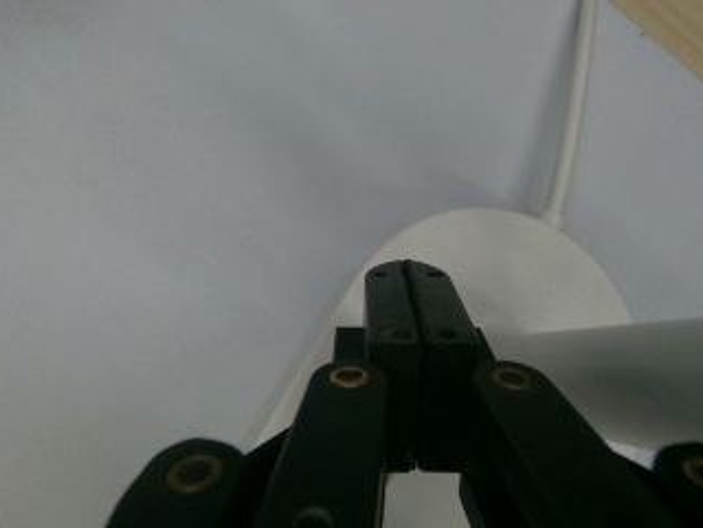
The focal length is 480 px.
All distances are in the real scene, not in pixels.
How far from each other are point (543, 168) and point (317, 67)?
0.097 m

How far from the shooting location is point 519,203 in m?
0.184

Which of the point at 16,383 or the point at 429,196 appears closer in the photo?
the point at 16,383

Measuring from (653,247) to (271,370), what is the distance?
159 millimetres

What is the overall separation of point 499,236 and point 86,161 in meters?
0.137

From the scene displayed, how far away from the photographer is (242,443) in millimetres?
147

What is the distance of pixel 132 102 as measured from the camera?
0.529 feet

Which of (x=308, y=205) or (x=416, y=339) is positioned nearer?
(x=416, y=339)

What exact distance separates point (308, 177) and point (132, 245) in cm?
6.2

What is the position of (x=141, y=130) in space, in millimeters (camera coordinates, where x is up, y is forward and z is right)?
(45, 160, -70)

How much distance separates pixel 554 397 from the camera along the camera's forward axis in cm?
6.8

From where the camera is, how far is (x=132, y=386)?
0.144 metres

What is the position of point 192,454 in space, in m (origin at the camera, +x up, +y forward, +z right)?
(-0.024, 0.060, -0.020)

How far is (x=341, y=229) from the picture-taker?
16.7 cm

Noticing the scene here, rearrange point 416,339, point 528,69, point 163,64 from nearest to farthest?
point 416,339 → point 163,64 → point 528,69

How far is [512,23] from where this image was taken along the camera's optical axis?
0.660ft

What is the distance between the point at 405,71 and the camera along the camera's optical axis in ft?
0.608
